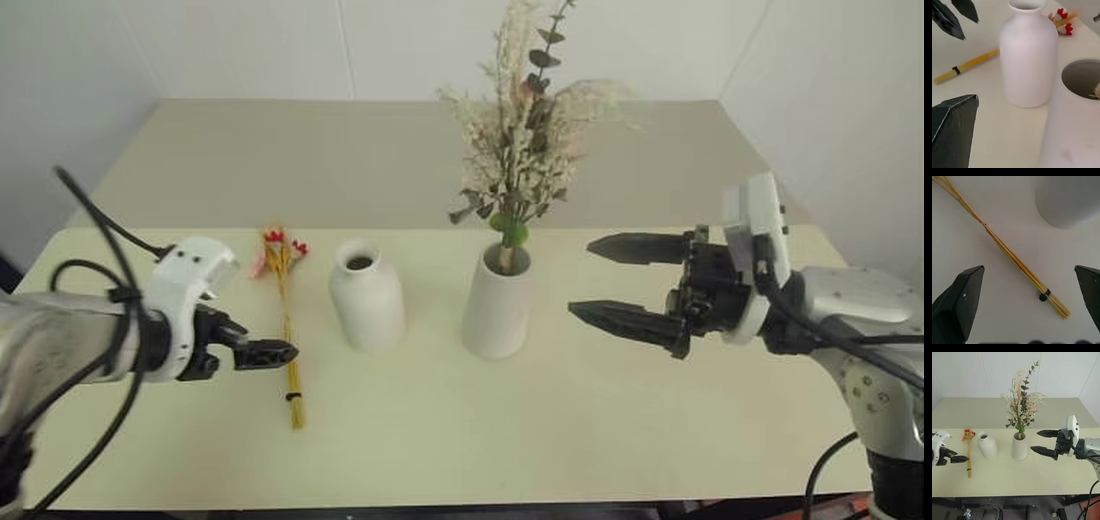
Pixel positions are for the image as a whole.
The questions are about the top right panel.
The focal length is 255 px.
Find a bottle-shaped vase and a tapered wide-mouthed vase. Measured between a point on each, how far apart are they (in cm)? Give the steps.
Bottle-shaped vase: pixel (1028, 51), depth ≈ 30.5 cm
Tapered wide-mouthed vase: pixel (1082, 142), depth ≈ 19.9 cm
Difference in the image plane ≈ 9.4 cm
Depth difference = 30.5 − 19.9 = 10.6 cm
Distance = √(difference in the image plane² + depth difference²) = √(9.4² + 10.6²) = 14.2 cm
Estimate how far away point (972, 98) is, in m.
0.10
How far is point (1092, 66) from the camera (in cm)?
21.8
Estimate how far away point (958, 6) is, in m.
0.37
